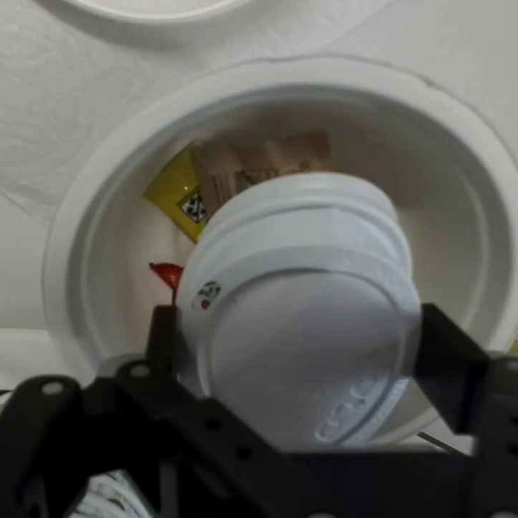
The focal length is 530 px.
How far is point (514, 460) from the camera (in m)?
0.084
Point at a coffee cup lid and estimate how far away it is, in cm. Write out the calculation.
Position in the image: (309, 345)
Opposite edges: (179, 319), (420, 304)
Apparent size = sqrt((420 - 179)^2 + (319 - 304)^2) = 241 px
Actual size ≈ 6.7 cm
Depth = focal length * actual size / apparent size = 530 * 6.7 / 241 = 14.7 cm
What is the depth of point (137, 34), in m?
0.172
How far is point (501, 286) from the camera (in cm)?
16.7
